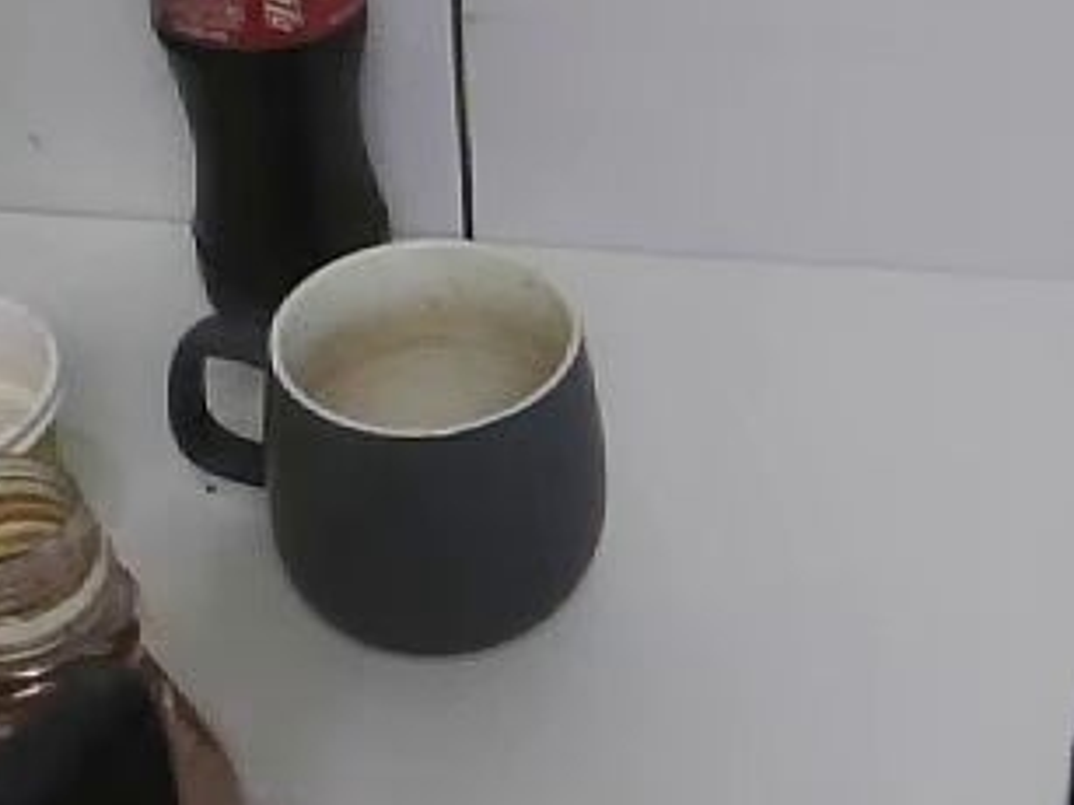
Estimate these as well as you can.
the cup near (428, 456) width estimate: 0.09 m
